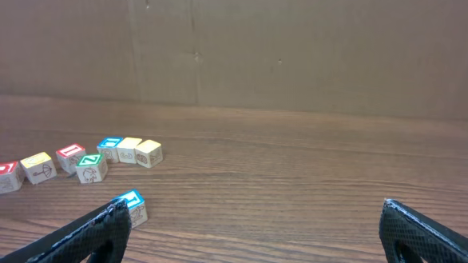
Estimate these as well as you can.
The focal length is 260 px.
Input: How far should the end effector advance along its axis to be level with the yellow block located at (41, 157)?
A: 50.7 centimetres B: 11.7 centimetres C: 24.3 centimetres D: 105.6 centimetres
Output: C
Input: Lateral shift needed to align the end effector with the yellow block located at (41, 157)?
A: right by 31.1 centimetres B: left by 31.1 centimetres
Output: B
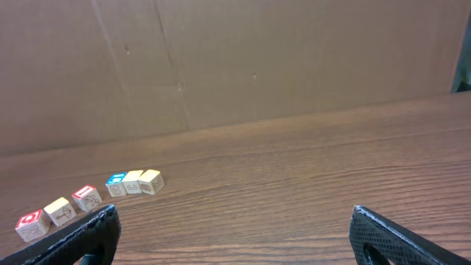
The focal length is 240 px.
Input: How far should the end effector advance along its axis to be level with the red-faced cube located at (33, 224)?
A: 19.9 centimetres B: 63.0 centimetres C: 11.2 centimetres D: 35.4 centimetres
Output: A
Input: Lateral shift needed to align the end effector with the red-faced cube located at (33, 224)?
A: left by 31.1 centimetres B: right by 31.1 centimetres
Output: A
